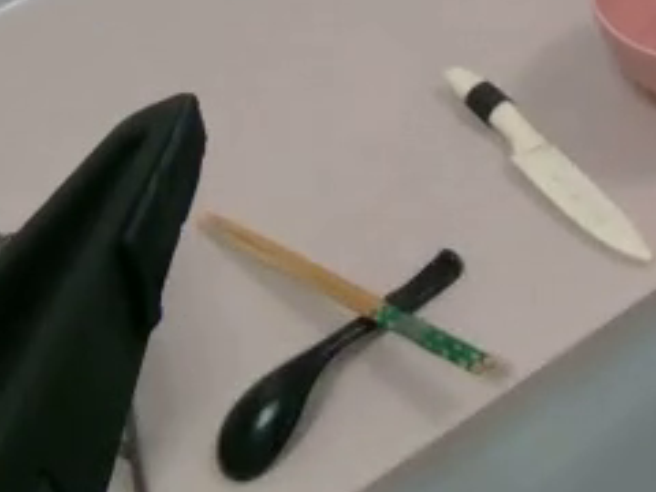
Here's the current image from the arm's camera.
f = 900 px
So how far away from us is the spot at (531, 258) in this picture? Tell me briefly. The spot at (531, 258) is at a depth of 499 millimetres.
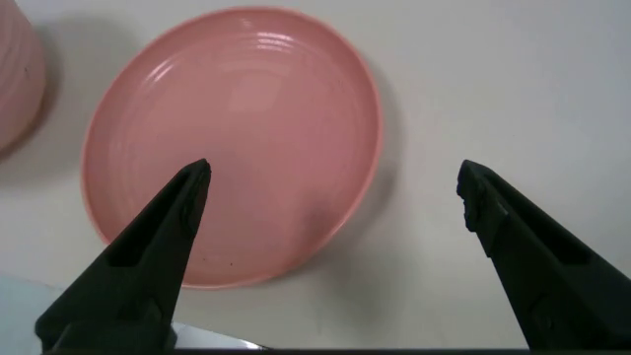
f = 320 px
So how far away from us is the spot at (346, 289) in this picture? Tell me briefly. The spot at (346, 289) is at a depth of 165 millimetres.
